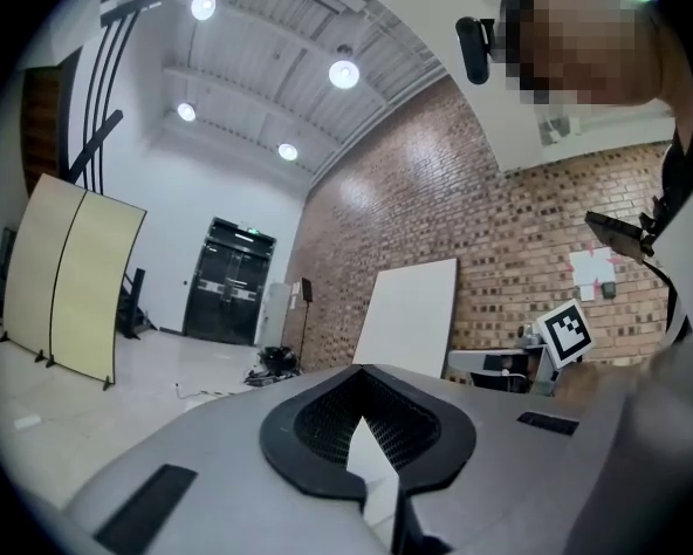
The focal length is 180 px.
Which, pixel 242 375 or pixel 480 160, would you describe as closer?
pixel 480 160

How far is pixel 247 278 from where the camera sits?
4746 millimetres

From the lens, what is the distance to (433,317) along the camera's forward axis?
1213 millimetres

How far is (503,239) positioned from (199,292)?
5862 millimetres

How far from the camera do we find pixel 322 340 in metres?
2.673

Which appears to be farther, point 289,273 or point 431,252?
point 289,273

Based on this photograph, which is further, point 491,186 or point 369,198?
point 369,198

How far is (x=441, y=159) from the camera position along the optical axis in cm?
166.5

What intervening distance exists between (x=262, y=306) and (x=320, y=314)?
2.798 meters

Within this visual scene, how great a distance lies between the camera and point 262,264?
5035 mm

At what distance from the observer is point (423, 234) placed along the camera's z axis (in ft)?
5.492

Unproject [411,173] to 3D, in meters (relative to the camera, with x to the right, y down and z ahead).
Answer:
(0.832, -1.359, 2.028)

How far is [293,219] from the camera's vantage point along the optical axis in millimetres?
5672

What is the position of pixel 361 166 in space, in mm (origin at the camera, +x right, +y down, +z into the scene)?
(276, -2262, 3265)

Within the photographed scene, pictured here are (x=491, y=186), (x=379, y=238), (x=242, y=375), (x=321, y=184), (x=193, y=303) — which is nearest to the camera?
(x=491, y=186)

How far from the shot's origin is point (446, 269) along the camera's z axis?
4.298 ft

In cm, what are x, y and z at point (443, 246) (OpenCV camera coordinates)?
(87.3, -28.5, 146.3)

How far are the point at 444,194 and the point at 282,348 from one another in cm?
370.9

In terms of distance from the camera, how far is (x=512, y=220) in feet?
3.253

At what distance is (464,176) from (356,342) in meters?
2.174

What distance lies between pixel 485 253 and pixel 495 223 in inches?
10.66

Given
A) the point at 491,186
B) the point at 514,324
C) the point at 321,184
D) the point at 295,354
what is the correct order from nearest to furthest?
the point at 514,324 < the point at 491,186 < the point at 295,354 < the point at 321,184

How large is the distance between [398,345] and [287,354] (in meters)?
2.683
